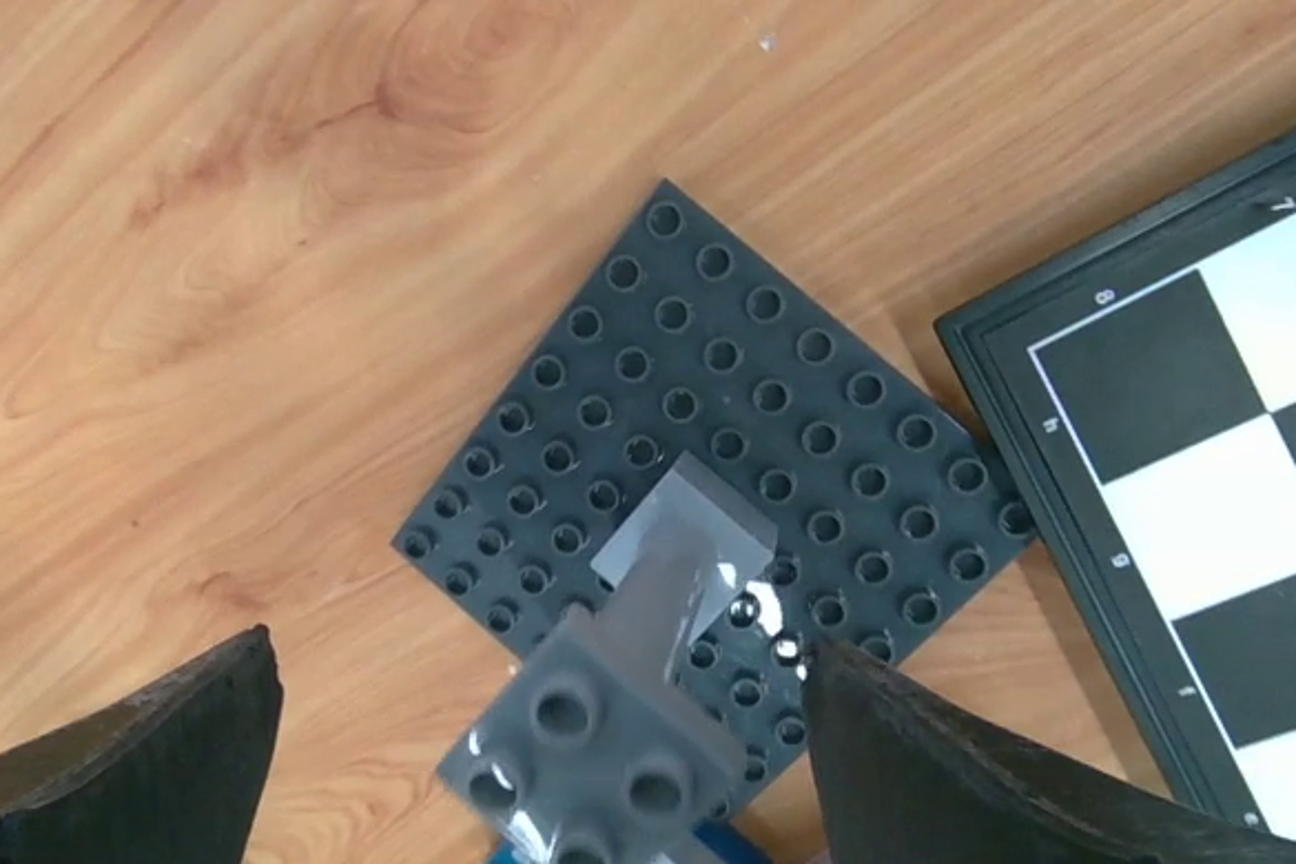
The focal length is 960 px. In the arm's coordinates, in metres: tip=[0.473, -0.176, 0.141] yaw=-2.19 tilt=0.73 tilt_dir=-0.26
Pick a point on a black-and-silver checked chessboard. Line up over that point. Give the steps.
Black-and-silver checked chessboard: at (1219, 371)
Spot straight below the gripper: (540, 652)
Offset right in the image ≈ 0.120 m
Offset up in the image ≈ 0.042 m
Image right, in the arm's axes = (cos(yaw), sin(yaw)) = (cos(-2.19), sin(-2.19)) = (-0.580, -0.814)
Image up, in the arm's axes = (-sin(yaw), cos(yaw)) = (0.814, -0.580)
Move = offset right × image right + offset up × image up = 0.120 × (-0.580, -0.814) + 0.042 × (0.814, -0.580) = (-0.035, -0.122) m
New position = tip + move = (0.473, -0.176) + (-0.035, -0.122) = (0.438, -0.298) m
Length of the move = √((-0.035)² + (-0.122)²) = 0.127 m
Lined up before moving (within 0.02 m)? 0.127 ≥ 0.02, so no
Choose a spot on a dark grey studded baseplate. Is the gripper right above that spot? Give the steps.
Dark grey studded baseplate: at (692, 360)
Spot straight below the gripper: (540, 652)
Offset right in the image ≈ 0.005 m
Offset up in the image ≈ 0.041 m
Image right, in the arm's axes = (cos(yaw), sin(yaw)) = (cos(-2.19), sin(-2.19)) = (-0.580, -0.814)
Image up, in the arm's axes = (-sin(yaw), cos(yaw)) = (0.814, -0.580)
Move = offset right × image right + offset up × image up = 0.005 × (-0.580, -0.814) + 0.041 × (0.814, -0.580) = (0.030, -0.028) m
New position = tip + move = (0.473, -0.176) + (0.030, -0.028) = (0.503, -0.204) m
Length of the move = √(0.030² + (-0.028)²) = 0.041 m
Lined up (within 0.02 m)? 0.041 ≥ 0.02, so no
